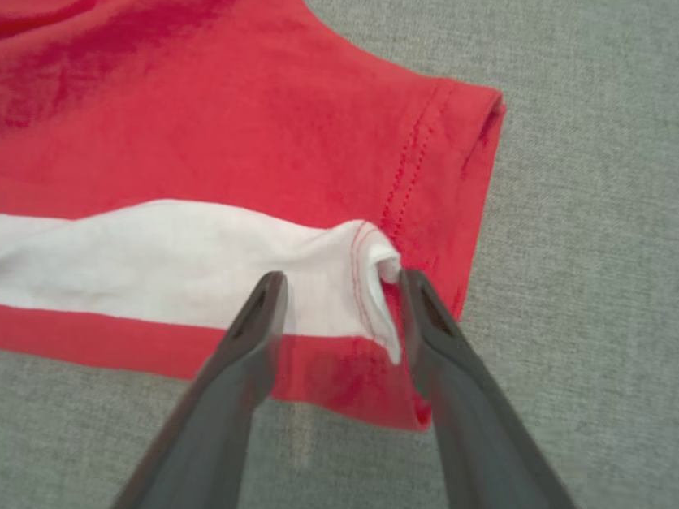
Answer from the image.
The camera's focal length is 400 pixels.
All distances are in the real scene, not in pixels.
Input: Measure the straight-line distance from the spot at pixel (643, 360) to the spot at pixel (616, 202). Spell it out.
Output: Two inches
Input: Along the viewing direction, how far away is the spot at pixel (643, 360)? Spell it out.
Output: Five inches
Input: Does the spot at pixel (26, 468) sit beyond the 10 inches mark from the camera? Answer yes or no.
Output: No
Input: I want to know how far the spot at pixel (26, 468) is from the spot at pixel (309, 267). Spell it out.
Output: Four inches
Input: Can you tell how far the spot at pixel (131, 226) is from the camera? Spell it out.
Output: Five inches
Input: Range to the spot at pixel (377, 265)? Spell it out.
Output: Four inches
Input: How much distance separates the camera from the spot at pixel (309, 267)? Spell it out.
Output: Five inches
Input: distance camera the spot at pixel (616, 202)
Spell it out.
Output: Five inches
